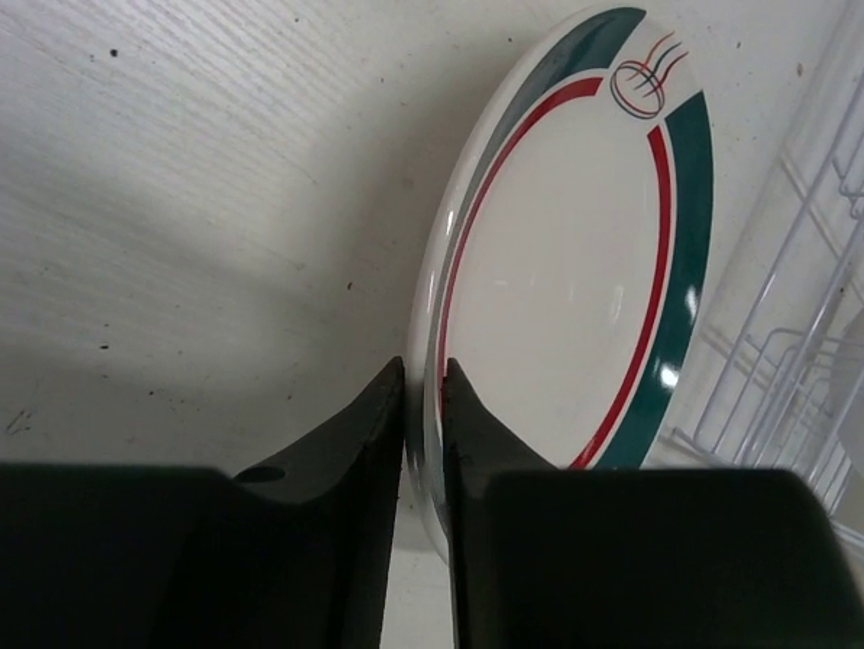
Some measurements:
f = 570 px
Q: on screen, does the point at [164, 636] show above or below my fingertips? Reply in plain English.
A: The point at [164, 636] appears below the fingertips in the photo.
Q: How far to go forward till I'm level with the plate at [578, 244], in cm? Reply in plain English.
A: About 8.6 cm along the axis.
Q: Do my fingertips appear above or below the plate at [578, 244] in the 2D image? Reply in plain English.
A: In the 2D image, the fingertips are below the plate at [578, 244].
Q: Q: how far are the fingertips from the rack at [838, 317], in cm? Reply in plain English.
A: Something like 41.8 cm.
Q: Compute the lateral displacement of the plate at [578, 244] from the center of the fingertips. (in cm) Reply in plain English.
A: Just about 5.9 cm right.
